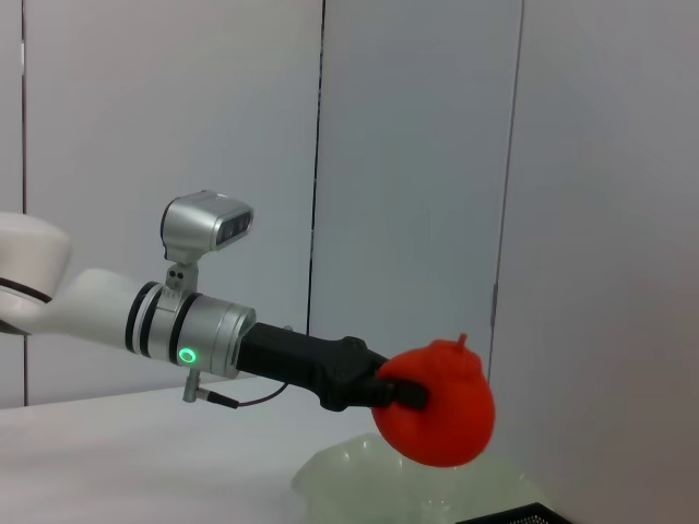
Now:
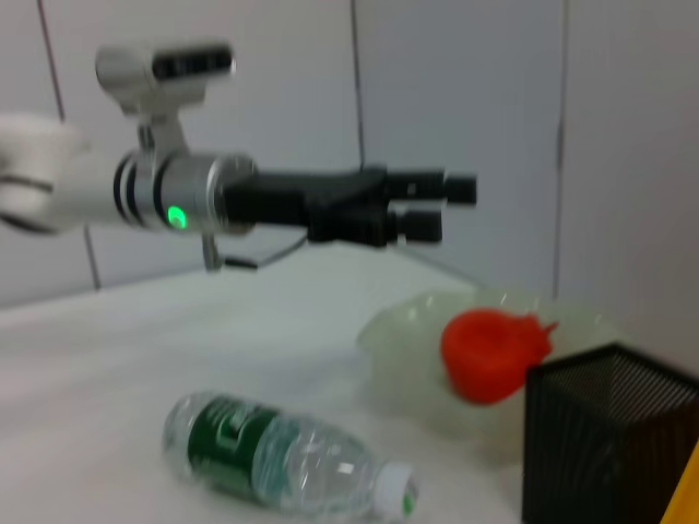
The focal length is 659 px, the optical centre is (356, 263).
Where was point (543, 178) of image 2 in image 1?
[477, 333]
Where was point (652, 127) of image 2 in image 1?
[573, 299]
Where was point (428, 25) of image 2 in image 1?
[382, 185]
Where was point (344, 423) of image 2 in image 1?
out of view
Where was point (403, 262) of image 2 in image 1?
hidden
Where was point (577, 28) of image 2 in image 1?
[511, 207]
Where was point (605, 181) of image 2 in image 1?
[532, 343]
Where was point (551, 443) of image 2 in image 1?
out of view
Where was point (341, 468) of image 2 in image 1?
out of view
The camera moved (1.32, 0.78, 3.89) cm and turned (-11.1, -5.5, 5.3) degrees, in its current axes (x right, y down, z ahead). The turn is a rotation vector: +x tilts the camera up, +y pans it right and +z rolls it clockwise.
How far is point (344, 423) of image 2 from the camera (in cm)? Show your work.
Match in image 1: out of view, so can't triangulate
Depth by eye ≈ 53.5 cm
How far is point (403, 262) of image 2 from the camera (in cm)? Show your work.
Match in image 1: hidden, so can't triangulate
Depth by eye ≈ 91.5 cm
